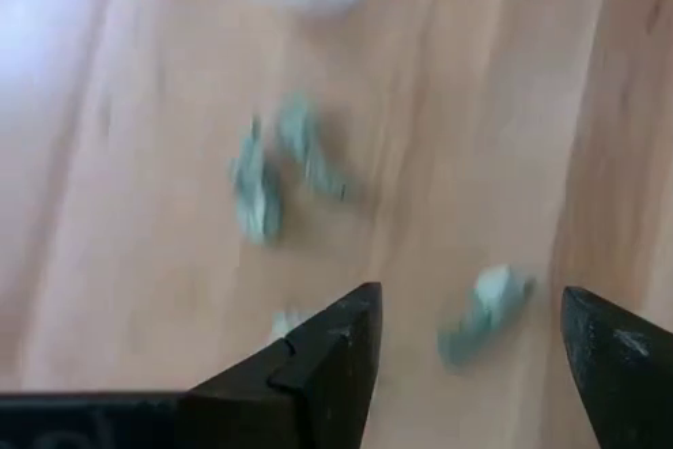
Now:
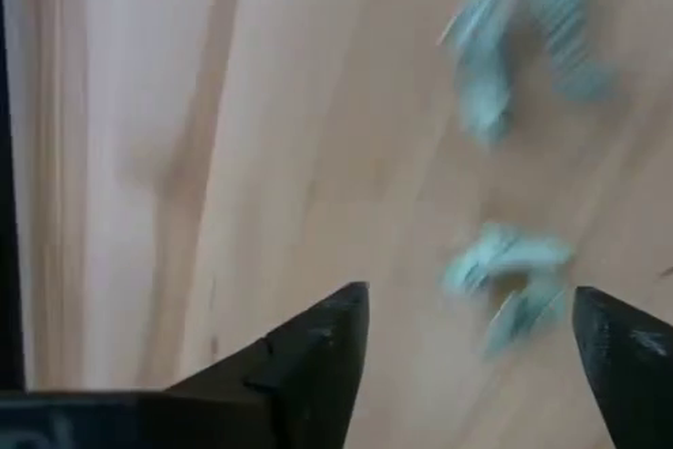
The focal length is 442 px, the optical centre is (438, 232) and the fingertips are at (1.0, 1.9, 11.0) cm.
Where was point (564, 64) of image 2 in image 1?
[319, 182]
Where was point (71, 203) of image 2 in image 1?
out of view
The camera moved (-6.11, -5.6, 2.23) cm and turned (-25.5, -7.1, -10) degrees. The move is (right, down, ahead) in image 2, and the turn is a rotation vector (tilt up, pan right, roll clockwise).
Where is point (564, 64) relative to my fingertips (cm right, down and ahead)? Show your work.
Same point in image 1: (319, 182)
Lens distortion: small
With the camera's turn undone = (319, 182) rotated by (25.5, 7.1, 10) degrees = (392, -58)
Parallax in x = 392 − 564 = -172 px
Pixels from centre = 392 − 438 = -46 px
Depth = (focal length × move right − pixels from centre × move ahead) / parallax = (442 × (-6.11) − (-46) × 2.23) / (-172) = (-2700.62 − (-102.58)) / (-172) = -2598.04 / (-172) = 15.1 cm
Right of the camera = (x − centre x) × depth / focal length = (564 − 438) × 15.1 / 442 = 4.3 cm
Down from the camera = (y − centre y) × depth / focal length = (64 − 232) × 15.1 / 442 = -5.7 cm
Offset = (right, down, depth) − fingertips = (4.3, -5.7, 15.1) − (1.0, 1.9, 11.0) = (3.3, -7.6, 4.1) cm
If I closed now, would that point be between the fingertips? no
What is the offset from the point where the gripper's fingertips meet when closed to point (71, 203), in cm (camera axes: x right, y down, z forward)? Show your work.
Same point in image 1: out of view, so can't triangulate
Depth ≈ 21.1 cm
Right of the camera ≈ -17.8 cm
Down from the camera ≈ -1.4 cm
Offset = (right, down, depth) − fingertips = (-17.8, -1.4, 21.1) − (1.0, 1.9, 11.0) = (-18.8, -3.3, 10.1) cm
If I closed now, would that point be between the fingertips? no
